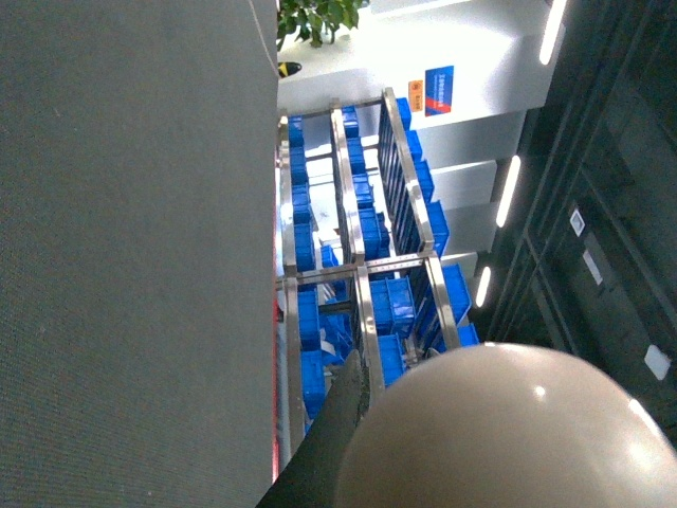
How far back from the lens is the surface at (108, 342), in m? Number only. 0.315
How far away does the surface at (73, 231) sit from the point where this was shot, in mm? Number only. 295
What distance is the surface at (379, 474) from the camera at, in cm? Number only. 7.7
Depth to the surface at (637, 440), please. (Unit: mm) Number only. 70
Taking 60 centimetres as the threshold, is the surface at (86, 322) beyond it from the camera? nope
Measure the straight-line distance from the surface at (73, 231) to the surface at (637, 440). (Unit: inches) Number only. 13.1
